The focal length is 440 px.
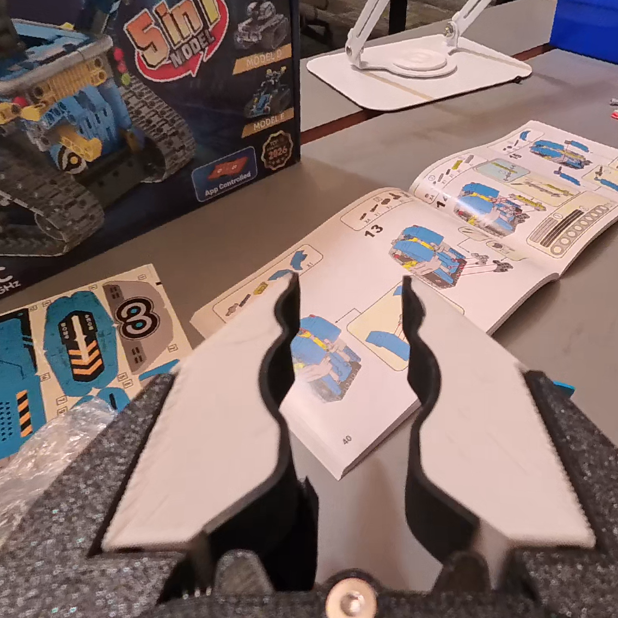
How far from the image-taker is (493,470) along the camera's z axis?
0.068 meters

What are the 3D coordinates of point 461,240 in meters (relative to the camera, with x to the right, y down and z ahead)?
(0.095, -0.042, 0.258)

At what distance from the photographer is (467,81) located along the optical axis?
0.466 meters

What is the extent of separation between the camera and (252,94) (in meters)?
0.307

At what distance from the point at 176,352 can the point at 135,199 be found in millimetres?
116

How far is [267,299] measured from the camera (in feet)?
0.398

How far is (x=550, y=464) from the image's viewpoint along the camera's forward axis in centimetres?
6.8

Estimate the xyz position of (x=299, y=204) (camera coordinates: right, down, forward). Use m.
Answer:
(-0.004, -0.077, 0.331)

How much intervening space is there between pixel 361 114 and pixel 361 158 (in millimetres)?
85

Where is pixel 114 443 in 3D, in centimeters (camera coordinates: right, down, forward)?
(-3.3, 2.4, 8.0)

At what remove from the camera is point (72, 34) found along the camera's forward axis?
226mm

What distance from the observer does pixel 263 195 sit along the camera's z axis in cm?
34.2

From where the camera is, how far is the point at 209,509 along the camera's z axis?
0.221 ft

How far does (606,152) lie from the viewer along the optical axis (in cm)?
34.9
